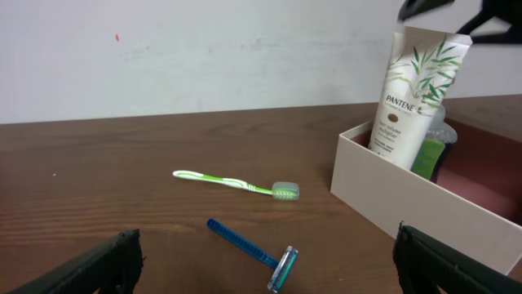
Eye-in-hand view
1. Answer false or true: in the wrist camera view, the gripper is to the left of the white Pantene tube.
True
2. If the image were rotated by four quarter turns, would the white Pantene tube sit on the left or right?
Right
